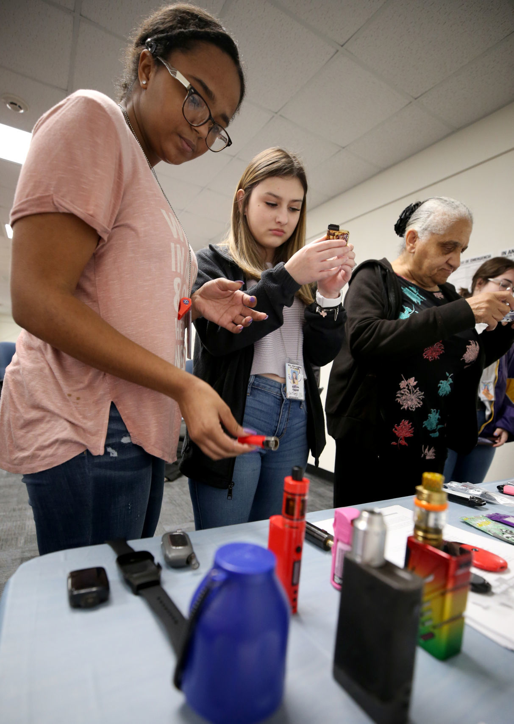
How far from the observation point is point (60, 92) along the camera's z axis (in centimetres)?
256

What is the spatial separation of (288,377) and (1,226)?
19.0 ft

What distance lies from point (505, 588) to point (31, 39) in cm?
314

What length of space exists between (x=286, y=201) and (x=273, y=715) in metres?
1.15

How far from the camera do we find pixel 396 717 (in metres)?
0.34

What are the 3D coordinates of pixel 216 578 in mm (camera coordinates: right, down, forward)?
(-34, 183, 313)

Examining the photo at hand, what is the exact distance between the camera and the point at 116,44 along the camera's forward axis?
211 cm

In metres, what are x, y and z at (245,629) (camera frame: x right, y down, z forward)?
(-0.01, 0.21, 0.29)

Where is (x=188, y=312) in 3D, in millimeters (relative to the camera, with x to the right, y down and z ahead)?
(-166, -119, 896)

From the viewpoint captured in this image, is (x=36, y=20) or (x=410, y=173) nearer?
(x=36, y=20)

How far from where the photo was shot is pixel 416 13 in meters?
1.80

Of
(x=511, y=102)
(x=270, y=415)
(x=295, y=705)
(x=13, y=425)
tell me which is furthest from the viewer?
(x=511, y=102)

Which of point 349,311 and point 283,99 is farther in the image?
point 283,99

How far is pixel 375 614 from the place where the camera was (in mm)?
342

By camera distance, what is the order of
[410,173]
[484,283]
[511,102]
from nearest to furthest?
[484,283]
[511,102]
[410,173]

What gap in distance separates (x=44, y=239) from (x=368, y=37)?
2266 millimetres

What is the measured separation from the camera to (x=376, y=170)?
323 centimetres

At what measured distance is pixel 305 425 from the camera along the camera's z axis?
43.4 inches

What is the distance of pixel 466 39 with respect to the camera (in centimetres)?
193

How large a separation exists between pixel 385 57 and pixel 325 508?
300 cm

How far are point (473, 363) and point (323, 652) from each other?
1218mm

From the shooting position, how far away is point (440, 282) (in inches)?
56.7

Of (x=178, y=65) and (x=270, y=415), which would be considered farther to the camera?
(x=270, y=415)
